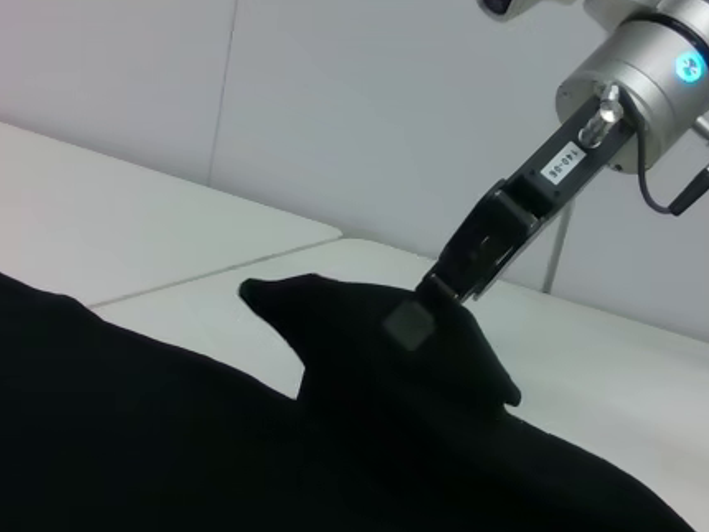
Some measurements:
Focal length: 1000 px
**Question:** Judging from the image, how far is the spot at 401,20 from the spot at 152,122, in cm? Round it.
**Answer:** 29 cm

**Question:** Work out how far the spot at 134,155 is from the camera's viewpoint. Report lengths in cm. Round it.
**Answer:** 106 cm

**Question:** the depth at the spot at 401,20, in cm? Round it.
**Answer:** 91 cm

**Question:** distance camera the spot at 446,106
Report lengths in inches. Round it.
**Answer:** 36 in

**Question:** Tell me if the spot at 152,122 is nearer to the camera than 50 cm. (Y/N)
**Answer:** N

